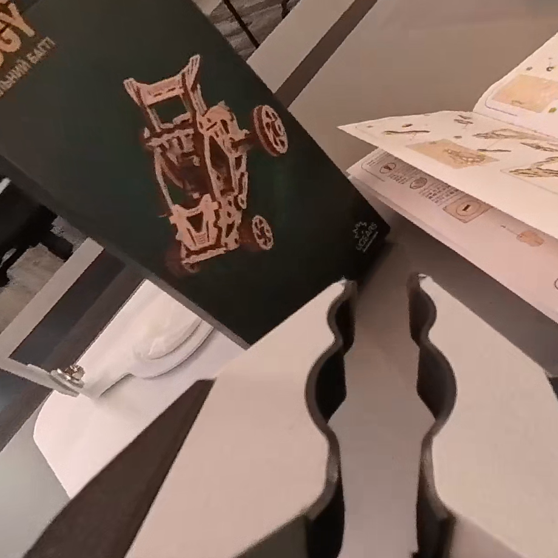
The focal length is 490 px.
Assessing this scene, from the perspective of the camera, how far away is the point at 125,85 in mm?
206

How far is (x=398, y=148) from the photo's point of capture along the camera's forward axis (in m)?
0.223

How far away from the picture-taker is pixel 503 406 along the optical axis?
0.259 feet

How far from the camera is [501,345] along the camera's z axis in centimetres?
9.4

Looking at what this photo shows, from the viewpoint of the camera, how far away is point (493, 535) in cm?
5.7
